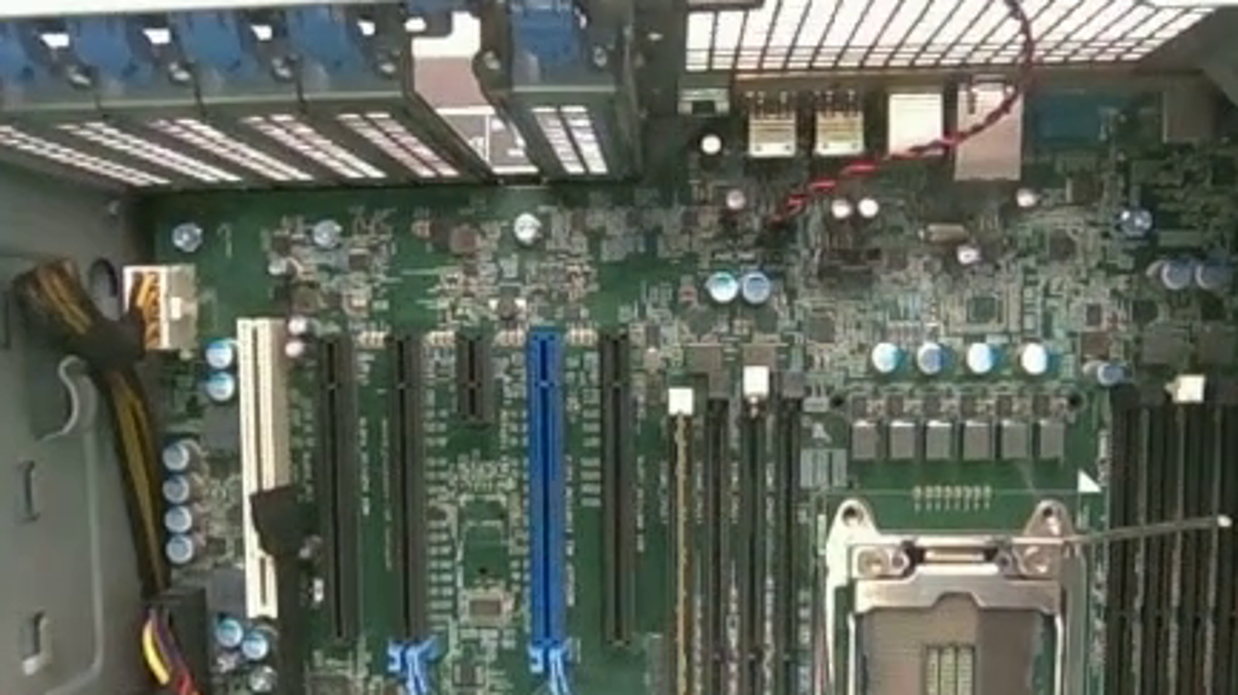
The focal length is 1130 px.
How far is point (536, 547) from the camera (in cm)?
32.1
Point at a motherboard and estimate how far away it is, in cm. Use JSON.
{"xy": [716, 470], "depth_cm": 32.3}
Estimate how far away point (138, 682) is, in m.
0.332
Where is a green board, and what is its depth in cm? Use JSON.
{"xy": [407, 261], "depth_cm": 32.7}
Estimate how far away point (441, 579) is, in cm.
33.4
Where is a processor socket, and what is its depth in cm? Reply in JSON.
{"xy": [953, 642], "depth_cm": 32.2}
